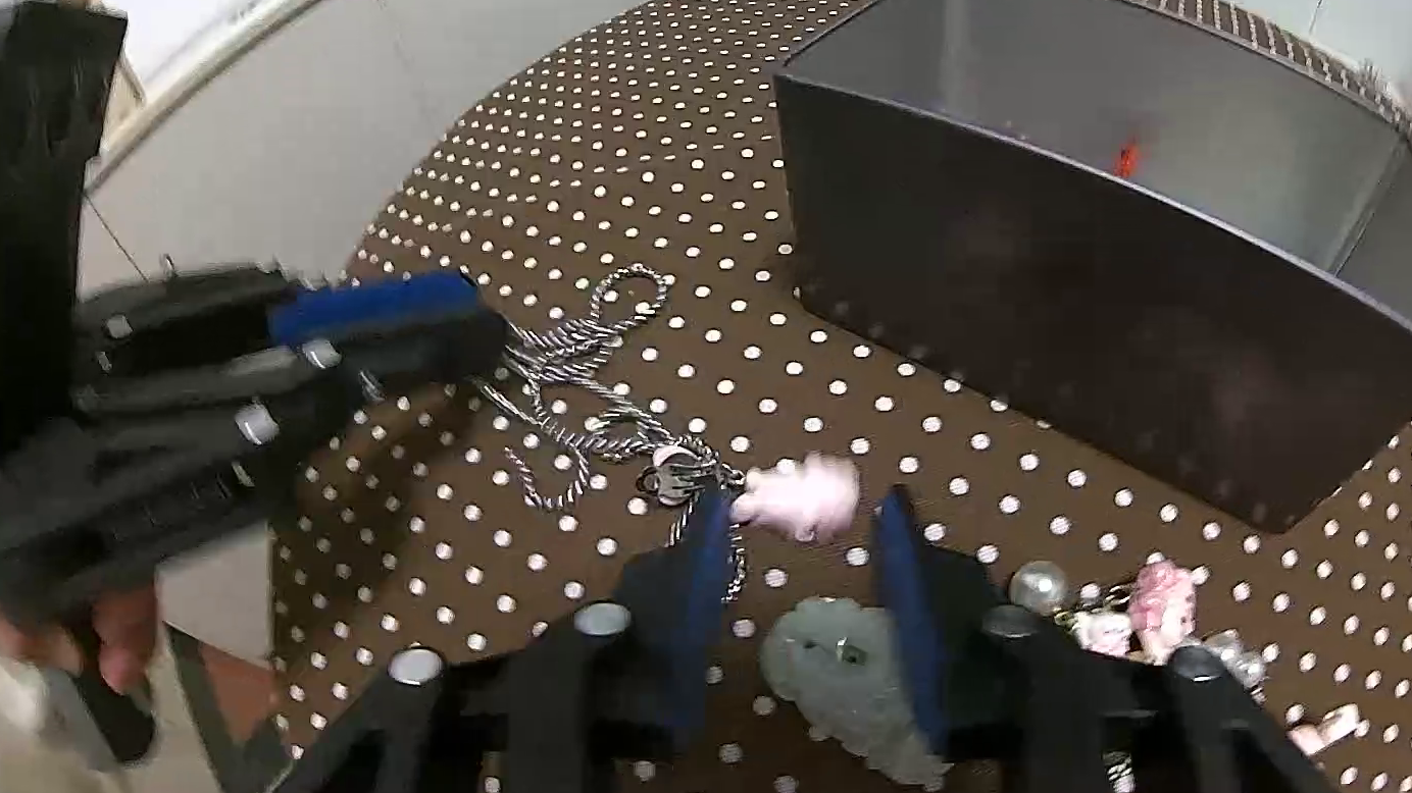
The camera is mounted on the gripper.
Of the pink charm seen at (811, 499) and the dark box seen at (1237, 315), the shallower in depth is the dark box.
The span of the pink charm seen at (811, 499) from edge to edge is 2.4 centimetres.
